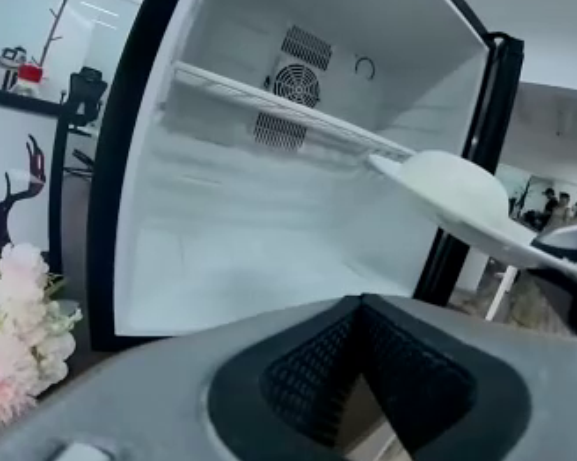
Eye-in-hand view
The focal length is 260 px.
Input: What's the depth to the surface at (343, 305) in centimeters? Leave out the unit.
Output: 10.5
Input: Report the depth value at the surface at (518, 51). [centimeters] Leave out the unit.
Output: 23.2
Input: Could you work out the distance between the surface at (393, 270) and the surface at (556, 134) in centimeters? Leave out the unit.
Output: 487.4
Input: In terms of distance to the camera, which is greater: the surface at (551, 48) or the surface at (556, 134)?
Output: surface at (556, 134)
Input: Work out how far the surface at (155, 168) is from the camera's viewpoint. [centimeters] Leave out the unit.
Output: 36.7
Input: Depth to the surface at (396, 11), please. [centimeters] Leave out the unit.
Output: 25.7
